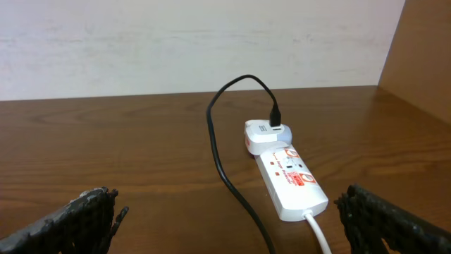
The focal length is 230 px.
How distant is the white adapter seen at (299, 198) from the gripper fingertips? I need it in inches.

8.1 in

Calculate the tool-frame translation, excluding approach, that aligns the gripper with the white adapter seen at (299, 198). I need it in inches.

right by 3.6 in, down by 4.8 in

